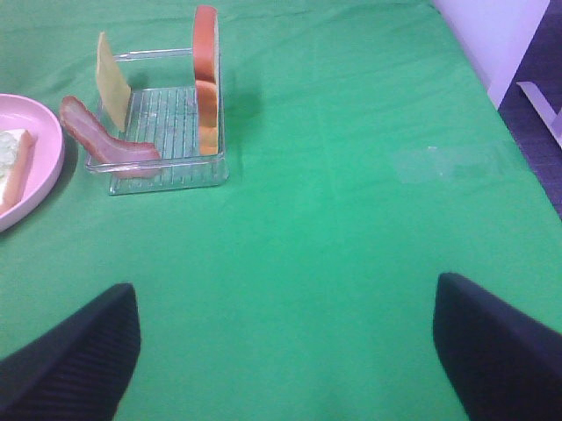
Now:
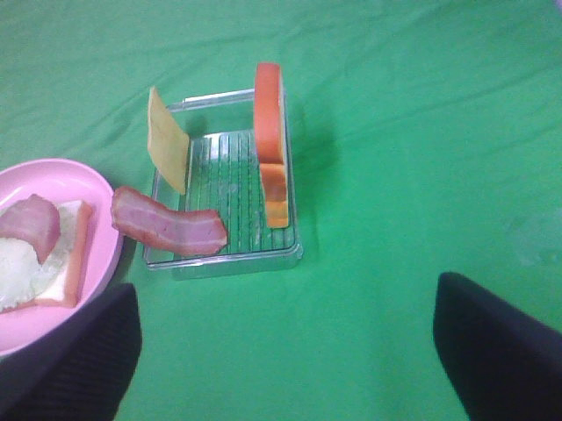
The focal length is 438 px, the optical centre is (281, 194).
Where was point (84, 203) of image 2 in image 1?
[28, 132]
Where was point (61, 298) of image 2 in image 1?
[1, 202]
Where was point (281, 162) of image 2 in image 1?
[214, 82]
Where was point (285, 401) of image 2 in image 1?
[206, 279]
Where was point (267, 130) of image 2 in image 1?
[203, 49]
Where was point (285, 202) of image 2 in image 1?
[216, 128]
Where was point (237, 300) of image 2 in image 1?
[168, 209]
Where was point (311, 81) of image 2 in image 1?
[243, 54]
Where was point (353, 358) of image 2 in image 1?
[265, 247]
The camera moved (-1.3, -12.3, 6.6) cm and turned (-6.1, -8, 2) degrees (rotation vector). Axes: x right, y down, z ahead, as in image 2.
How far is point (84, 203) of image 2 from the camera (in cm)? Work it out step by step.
In image 1: (28, 132)
Lens distortion: small
With the camera's turn undone = (28, 132) rotated by (6.1, 8, -2) degrees = (97, 97)
Parallax in y = 97 − 203 = -106 px
Pixels from centre = 97 − 194 = -97 px
Depth = (focal length × move down − pixels from centre × move ahead) / parallax = (438 × (-12.3) − (-97) × 6.6) / (-106) = (-5387.4 − (-640.2)) / (-106) = -4747.2 / (-106) = 44.8 cm
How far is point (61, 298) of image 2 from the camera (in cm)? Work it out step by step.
In image 1: (1, 202)
Lens distortion: small
With the camera's turn undone = (1, 202) rotated by (6.1, 8, -2) degrees = (80, 164)
Parallax in y = 164 − 298 = -134 px
Pixels from centre = 164 − 194 = -30 px
Depth = (focal length × move down − pixels from centre × move ahead) / parallax = (438 × (-12.3) − (-30) × 6.6) / (-134) = (-5387.4 − (-198)) / (-134) = -5189.4 / (-134) = 38.7 cm
